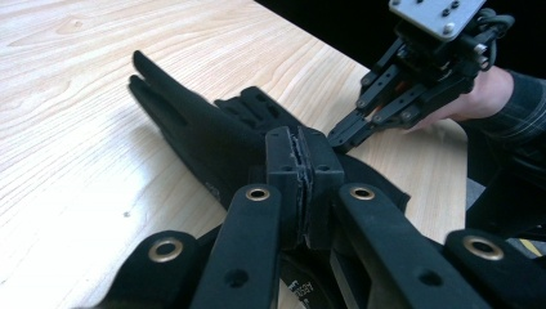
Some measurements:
Q: what depth is the spot at (269, 198) at
I need it in cm.
A: ~7.5 cm
Q: what depth is the spot at (238, 223) at
I need it in cm.
A: ~6.6 cm
Q: what depth is the spot at (95, 157) at
I need it in cm.
A: ~19.7 cm
